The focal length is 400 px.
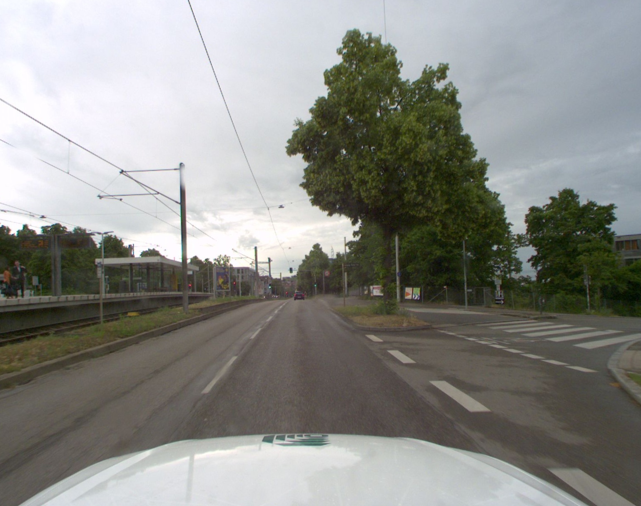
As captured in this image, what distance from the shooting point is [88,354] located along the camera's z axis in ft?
27.9

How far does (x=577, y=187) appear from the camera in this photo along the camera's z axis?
44790 millimetres

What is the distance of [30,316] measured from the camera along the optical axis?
14726 millimetres

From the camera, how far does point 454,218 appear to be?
50.3 feet

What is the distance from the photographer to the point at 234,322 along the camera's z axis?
1662cm

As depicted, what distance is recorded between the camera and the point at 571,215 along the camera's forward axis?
137 feet

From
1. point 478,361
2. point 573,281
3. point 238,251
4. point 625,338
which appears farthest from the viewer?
point 238,251

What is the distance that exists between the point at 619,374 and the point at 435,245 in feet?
95.8

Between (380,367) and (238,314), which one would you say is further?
(238,314)

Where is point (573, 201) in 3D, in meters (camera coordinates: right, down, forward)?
(25.58, -5.06, 43.73)

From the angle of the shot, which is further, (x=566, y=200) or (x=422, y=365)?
(x=566, y=200)

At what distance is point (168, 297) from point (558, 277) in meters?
36.0

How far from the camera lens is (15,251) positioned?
2876 inches

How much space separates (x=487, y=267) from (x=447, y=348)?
3778 cm

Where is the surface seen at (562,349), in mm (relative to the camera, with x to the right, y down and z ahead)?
(5345, 2147, 9313)

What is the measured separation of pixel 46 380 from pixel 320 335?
7085 millimetres

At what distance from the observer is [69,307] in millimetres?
17495

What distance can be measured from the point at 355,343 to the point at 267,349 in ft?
7.29

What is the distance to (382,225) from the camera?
17.0 meters

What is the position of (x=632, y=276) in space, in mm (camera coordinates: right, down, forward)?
(28644, 2264, 39599)

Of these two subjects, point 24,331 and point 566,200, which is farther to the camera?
point 566,200

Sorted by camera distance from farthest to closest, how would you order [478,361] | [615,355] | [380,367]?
[615,355], [478,361], [380,367]

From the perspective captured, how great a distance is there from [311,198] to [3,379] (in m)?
11.6
